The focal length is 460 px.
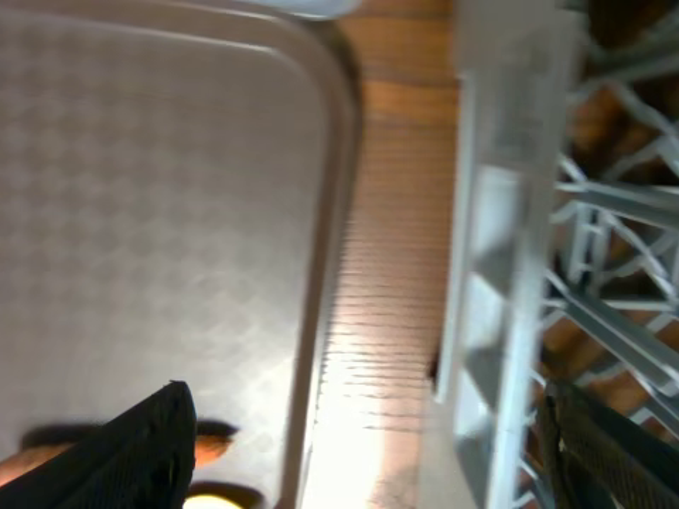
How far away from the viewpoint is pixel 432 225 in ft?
0.75

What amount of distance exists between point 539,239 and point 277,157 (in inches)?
5.34

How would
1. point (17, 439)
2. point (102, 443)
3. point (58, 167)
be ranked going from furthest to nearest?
point (17, 439) → point (58, 167) → point (102, 443)

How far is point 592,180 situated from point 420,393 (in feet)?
0.46

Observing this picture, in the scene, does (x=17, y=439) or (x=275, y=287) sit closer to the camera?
(x=275, y=287)

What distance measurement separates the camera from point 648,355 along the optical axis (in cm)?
15.1

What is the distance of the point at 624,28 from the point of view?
0.20 metres

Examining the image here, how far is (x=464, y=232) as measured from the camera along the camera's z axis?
18.3 cm

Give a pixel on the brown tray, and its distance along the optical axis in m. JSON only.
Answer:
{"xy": [122, 212], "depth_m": 0.232}

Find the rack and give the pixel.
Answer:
[504, 283]

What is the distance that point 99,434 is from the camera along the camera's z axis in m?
0.07

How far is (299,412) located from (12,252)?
0.560 ft

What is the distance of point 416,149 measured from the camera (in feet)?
0.72

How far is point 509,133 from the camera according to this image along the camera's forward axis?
15.3 centimetres

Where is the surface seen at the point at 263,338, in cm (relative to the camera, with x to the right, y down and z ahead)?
(-4.0, 4.4, 24.5)

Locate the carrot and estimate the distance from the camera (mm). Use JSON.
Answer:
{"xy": [14, 463], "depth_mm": 247}

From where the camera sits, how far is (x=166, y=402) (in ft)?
0.28

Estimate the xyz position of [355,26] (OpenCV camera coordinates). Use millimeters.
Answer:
(8, -104, 207)

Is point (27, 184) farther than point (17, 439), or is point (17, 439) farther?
point (17, 439)

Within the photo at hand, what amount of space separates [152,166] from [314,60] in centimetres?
9.3
